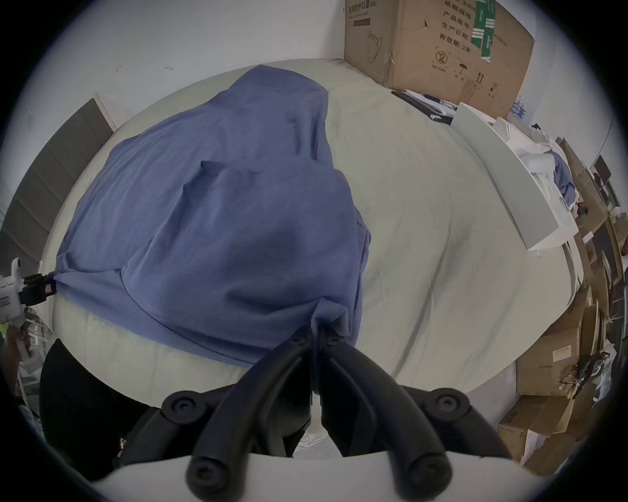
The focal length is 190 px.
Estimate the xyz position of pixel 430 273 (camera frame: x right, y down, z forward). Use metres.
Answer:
(0.094, 0.018, 0.131)

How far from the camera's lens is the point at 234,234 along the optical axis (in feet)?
0.468

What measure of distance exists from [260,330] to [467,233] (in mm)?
207

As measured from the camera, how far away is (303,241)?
0.138 metres

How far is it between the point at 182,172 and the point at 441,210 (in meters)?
0.305

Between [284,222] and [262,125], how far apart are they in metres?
0.175

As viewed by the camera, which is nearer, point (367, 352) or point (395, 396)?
point (395, 396)

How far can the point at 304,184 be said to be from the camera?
0.158 meters

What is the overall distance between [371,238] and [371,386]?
113mm

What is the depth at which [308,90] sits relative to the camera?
0.251 m

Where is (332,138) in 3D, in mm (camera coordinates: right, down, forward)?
(24, -142, 205)

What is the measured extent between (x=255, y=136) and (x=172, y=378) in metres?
0.282

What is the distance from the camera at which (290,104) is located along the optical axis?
0.236 metres

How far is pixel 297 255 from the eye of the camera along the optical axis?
0.135m

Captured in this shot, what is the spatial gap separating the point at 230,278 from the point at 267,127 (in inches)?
8.16

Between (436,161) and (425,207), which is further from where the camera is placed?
(436,161)

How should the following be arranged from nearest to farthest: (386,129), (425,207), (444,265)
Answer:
(444,265)
(425,207)
(386,129)

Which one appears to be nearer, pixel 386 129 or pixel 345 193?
pixel 345 193

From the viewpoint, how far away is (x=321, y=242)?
136mm

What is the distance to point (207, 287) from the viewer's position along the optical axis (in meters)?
0.126

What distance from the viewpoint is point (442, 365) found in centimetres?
9.8

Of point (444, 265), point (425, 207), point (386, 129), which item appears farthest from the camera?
point (386, 129)

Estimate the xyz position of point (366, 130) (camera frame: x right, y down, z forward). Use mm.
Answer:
(73, -168, 217)
